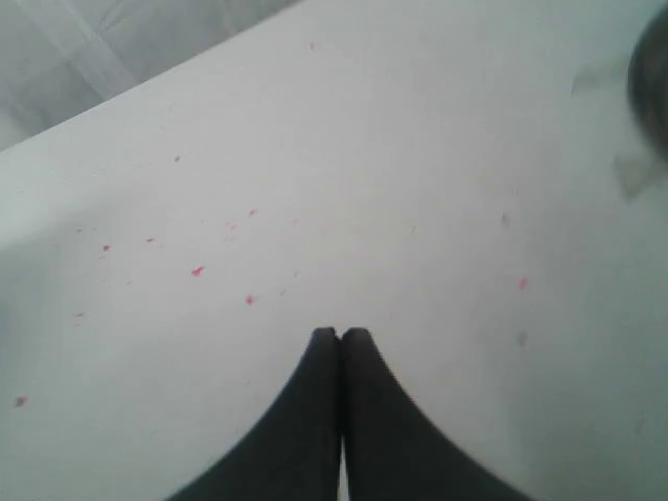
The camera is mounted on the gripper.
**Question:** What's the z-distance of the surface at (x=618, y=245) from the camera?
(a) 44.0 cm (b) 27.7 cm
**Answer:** (b) 27.7 cm

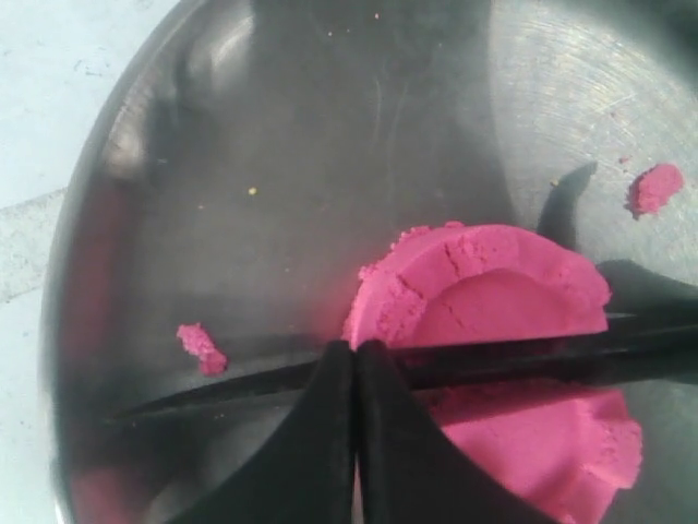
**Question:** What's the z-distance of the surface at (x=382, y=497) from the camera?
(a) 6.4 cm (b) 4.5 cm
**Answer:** (a) 6.4 cm

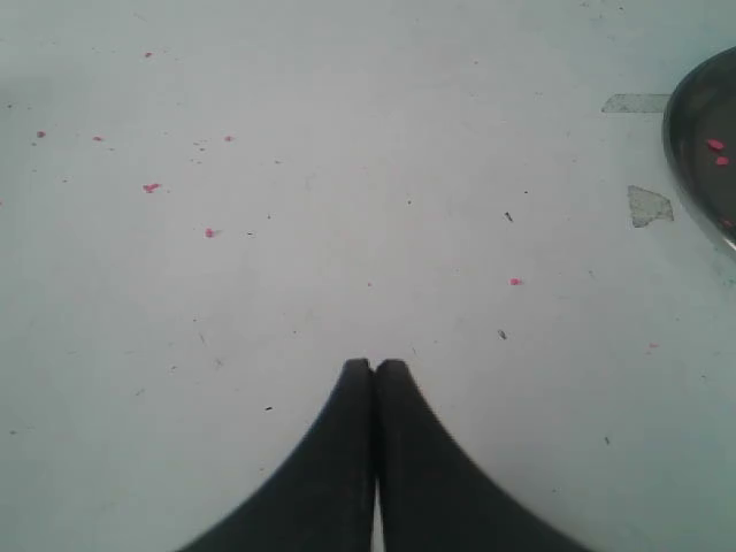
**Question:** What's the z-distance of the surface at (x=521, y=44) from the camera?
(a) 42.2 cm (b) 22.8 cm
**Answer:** (a) 42.2 cm

